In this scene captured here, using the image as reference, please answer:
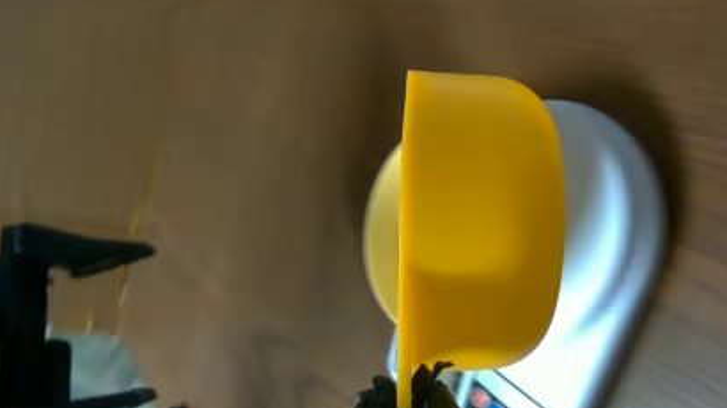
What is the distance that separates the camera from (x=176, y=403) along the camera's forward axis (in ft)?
2.542

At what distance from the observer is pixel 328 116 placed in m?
0.569

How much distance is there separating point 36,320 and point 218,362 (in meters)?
0.334

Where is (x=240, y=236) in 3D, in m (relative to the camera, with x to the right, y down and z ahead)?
(-0.145, 0.039, 0.687)

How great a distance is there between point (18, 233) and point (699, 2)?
16.57 inches

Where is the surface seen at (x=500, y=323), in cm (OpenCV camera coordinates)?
(2.4, 2.1, 10.1)

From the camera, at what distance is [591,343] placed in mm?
292

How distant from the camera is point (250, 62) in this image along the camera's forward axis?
2.409ft

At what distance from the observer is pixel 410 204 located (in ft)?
0.328

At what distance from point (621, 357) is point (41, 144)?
2.908 ft

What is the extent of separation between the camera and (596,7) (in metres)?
0.347

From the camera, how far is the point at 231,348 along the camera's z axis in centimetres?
66.7

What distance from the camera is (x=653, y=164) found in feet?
0.994

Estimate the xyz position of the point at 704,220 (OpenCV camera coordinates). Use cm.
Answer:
(17.0, 0.8, 27.8)

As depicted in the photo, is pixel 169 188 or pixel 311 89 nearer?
pixel 311 89

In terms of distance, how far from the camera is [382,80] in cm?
50.8

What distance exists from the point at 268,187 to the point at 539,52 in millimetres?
358

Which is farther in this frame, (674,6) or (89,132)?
(89,132)

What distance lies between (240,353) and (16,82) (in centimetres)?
54.7

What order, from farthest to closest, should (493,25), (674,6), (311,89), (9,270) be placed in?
(311,89) → (493,25) → (9,270) → (674,6)

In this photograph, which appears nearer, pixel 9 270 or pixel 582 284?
pixel 582 284

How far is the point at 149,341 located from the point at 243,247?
327 mm

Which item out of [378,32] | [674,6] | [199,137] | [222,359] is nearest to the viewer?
[674,6]
